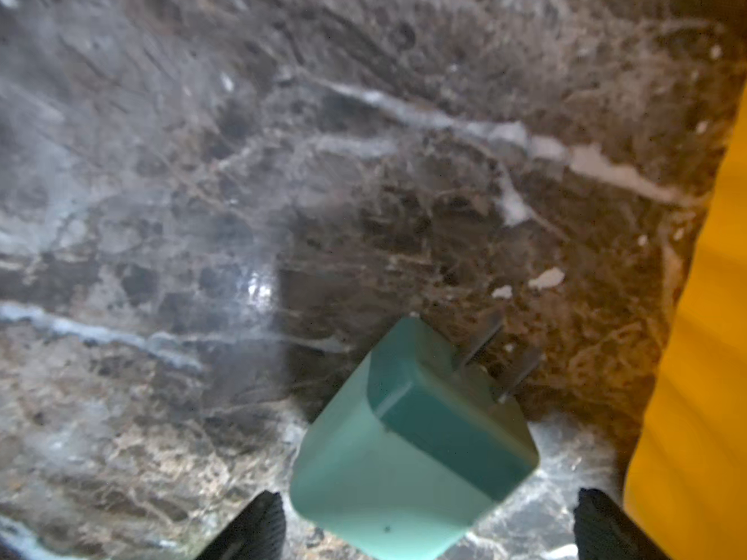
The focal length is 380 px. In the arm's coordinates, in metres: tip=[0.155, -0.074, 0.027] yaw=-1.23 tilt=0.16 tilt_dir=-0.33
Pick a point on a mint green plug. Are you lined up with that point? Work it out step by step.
Mint green plug: pixel (419, 450)
Spot straight below the gripper: (426, 508)
Error right in the image: about -0.002 m
Error up in the image: about 0.025 m
Image right, in the arm's axes = (cos(yaw), sin(yaw)) = (cos(-1.23), sin(-1.23)) = (0.334, -0.942)
Image up, in the arm's axes = (-sin(yaw), cos(yaw)) = (0.942, 0.334)
Move = error right * image right + error up * image up = -0.002 * (0.334, -0.942) + 0.025 * (0.942, 0.334) = (0.023, 0.010) m
Target = tip + move = (0.155, -0.074) + (0.023, 0.010) = (0.178, -0.064) m
Length of the move = sqrt(0.023^2 + 0.010^2) = 0.025 m
Lined up (within 0.02 m)? 0.025 >= 0.02, so no
